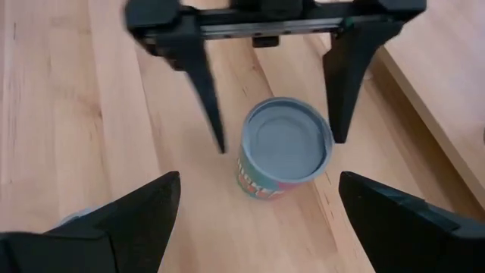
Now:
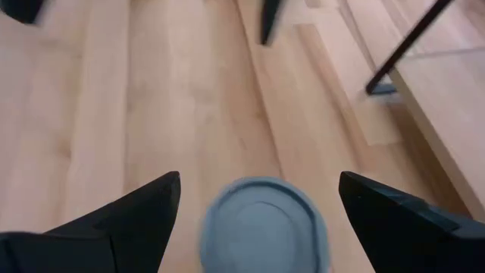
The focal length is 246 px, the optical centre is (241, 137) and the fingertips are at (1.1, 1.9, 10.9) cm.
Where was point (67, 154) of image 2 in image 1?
[98, 114]
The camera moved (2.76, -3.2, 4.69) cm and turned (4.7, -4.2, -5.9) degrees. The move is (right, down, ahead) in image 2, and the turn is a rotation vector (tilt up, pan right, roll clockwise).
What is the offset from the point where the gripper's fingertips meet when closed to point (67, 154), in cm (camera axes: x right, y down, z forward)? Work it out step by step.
Same point in image 1: (98, 114)
Lens distortion: small
Without the rotation = (98, 114) rotated by (-4.7, 4.2, 5.9) degrees = (124, 122)
Disparity in x = 124 - 67 = 57 px
Pixels from centre = 124 - 241 = -117 px
Depth = (focal length * move right - pixels from centre * move ahead) / disparity = (246 * 2.76 - (-117) * 4.69) / 57 = (678.96 - (-548.73)) / 57 = 1227.69 / 57 = 21.5 cm
Right of the camera: about -15.4 cm
Down from the camera: about 1.5 cm
From the fingertips = (right, down, depth) - fingertips = (-15.4, 1.5, 21.5) - (1.1, 1.9, 10.9) = (-16.5, -0.4, 10.6) cm
Would the fingertips close on that exact spot? no
